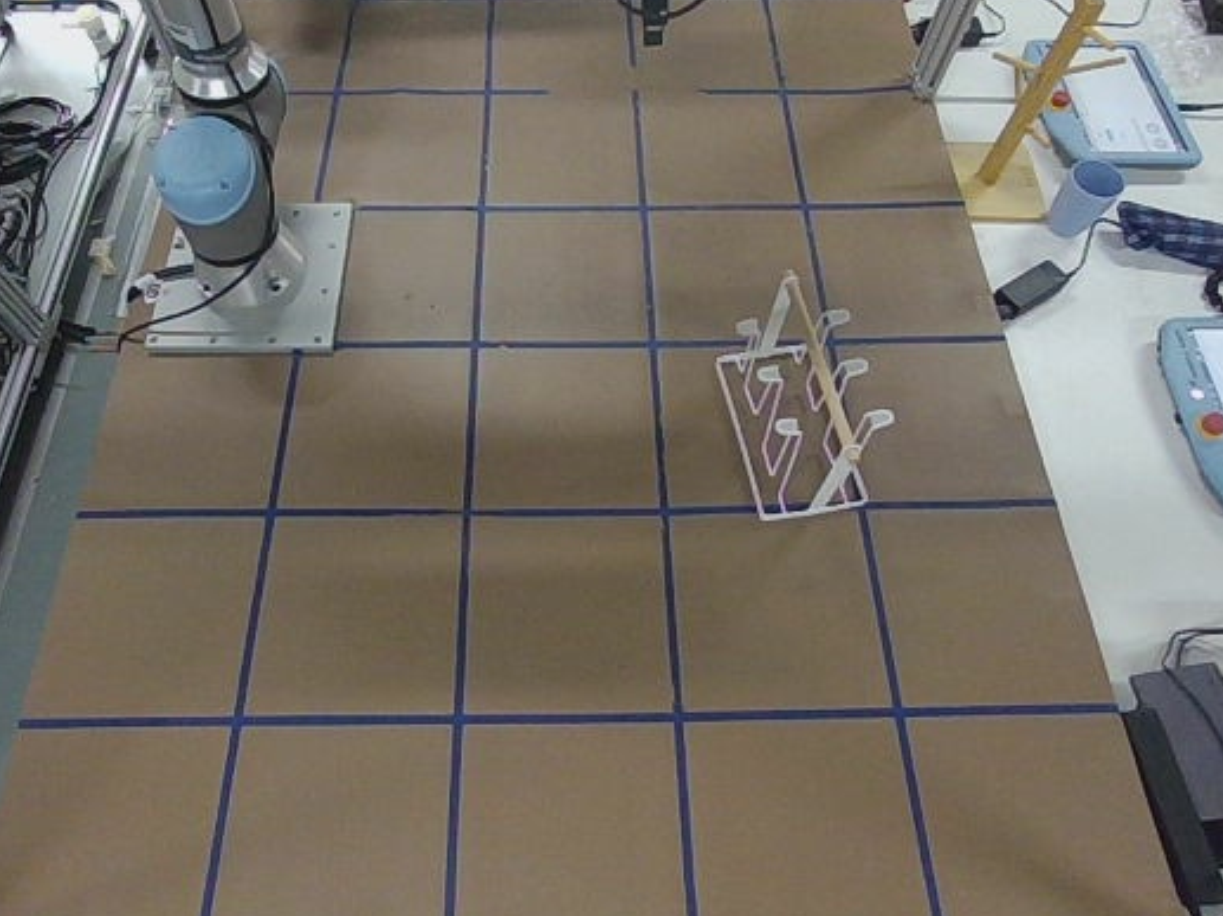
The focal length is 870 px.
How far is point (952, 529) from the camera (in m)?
1.045
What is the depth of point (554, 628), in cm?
99.5
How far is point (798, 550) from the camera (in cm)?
103.4
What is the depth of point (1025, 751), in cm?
92.4
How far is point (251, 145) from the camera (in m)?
1.052
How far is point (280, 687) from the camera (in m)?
0.965
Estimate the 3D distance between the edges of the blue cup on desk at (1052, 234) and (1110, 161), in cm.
13.1
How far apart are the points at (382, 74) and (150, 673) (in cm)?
97.7
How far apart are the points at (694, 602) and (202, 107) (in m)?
0.839
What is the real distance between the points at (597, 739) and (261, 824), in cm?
35.8
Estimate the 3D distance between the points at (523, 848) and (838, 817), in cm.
32.5
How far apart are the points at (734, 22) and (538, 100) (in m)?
0.390
